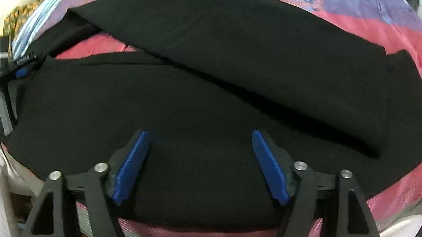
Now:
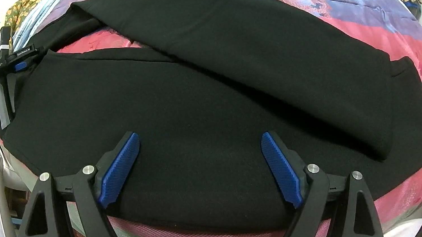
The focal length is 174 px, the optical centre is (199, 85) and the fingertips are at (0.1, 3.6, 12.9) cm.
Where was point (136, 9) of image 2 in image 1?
[130, 13]
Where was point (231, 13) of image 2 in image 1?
[221, 12]
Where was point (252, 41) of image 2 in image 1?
[242, 39]
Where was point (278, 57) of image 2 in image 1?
[267, 53]
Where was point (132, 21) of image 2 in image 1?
[126, 25]
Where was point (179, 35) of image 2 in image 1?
[172, 38]
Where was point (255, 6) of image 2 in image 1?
[246, 5]
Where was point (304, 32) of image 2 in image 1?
[294, 28]
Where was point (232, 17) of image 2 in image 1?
[222, 16]
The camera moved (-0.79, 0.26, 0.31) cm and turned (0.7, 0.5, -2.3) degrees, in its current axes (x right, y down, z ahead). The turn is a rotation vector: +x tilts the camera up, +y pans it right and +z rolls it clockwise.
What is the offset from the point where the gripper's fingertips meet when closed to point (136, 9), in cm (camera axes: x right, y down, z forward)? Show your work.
Same point in image 1: (130, 13)
Lens distortion: too large to triangulate
Depth: about 22.4 cm
Right of the camera: about -9.1 cm
Down from the camera: about -11.1 cm
From the fingertips = (right, down, depth) - fingertips = (-9.1, -11.1, 22.4) - (0.1, 3.6, 12.9) = (-9.2, -14.7, 9.5) cm
Would closing now pinch that exact spot? no
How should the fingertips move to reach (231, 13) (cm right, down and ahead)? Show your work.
Same point in image 1: (221, 12)
Lens distortion: small
Corrected for the turn = (221, 12) rotated by (-0.7, -0.5, 2.3) degrees = (222, 15)
Shift in x = 222 - 231 = -9 px, too small to triangulate
Depth: about 17.5 cm
Right of the camera: about 3.5 cm
Down from the camera: about -7.9 cm
From the fingertips = (right, down, depth) - fingertips = (3.5, -7.9, 17.5) - (0.1, 3.6, 12.9) = (3.4, -11.5, 4.6) cm
Would closing now pinch that exact spot? no
